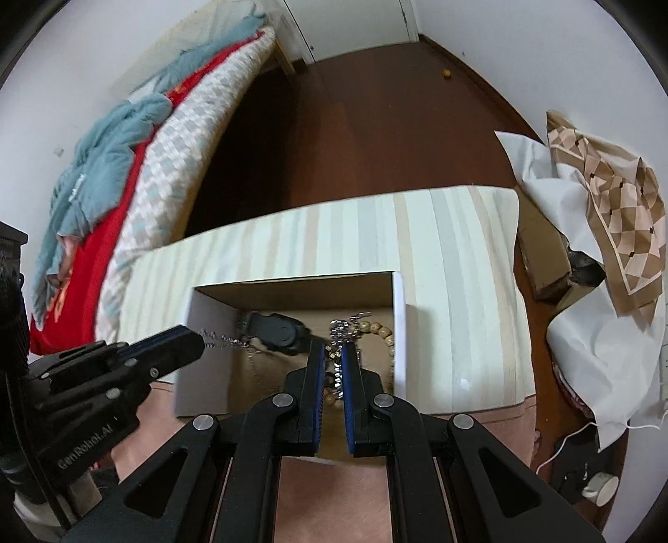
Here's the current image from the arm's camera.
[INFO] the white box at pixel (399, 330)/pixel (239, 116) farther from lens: pixel (239, 116)
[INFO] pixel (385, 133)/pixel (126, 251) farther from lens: pixel (385, 133)
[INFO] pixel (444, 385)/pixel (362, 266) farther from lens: pixel (362, 266)
